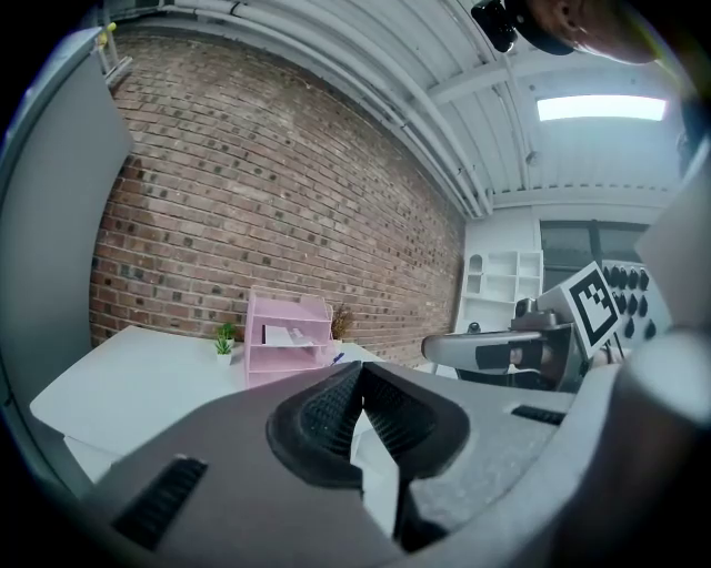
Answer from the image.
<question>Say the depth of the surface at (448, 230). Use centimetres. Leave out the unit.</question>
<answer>193</answer>
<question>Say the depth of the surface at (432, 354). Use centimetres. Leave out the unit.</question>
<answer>14</answer>
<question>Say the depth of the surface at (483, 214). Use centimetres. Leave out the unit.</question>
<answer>206</answer>
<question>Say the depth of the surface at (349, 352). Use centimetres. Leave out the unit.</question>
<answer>85</answer>
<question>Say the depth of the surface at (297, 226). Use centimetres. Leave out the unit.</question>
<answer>81</answer>
